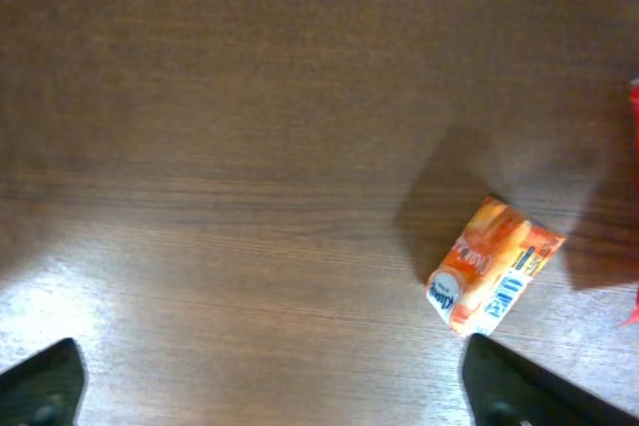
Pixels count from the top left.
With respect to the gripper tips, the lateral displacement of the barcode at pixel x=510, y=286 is 13cm to the right.
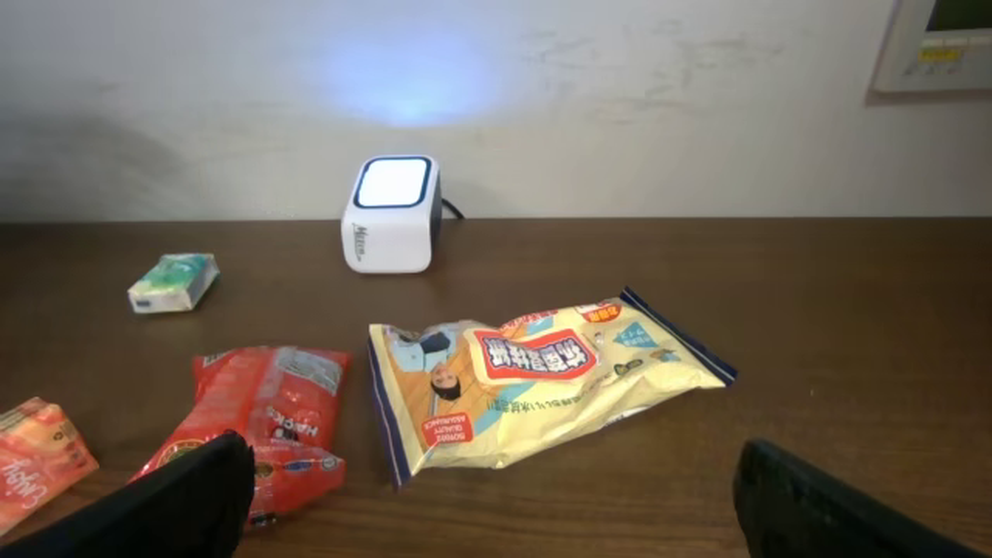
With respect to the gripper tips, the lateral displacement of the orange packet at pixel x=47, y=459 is 25cm to the left.
